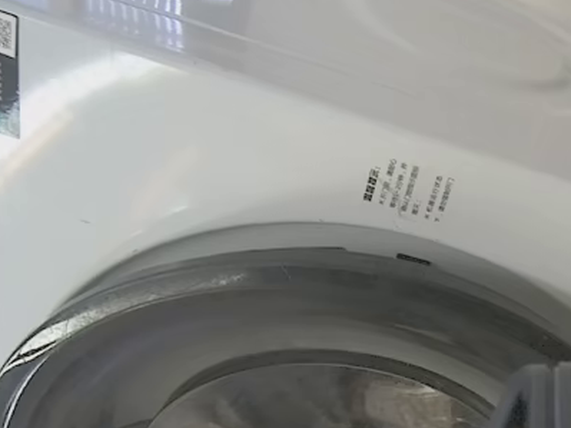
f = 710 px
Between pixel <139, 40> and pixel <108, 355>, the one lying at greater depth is pixel <108, 355>.
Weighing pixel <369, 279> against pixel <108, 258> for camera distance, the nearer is pixel <369, 279>.
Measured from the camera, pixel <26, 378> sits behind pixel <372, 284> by 8.6 centimeters.
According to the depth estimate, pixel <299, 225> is 40.0 centimeters from the camera.
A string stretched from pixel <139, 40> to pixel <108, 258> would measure 12.7 centimeters.
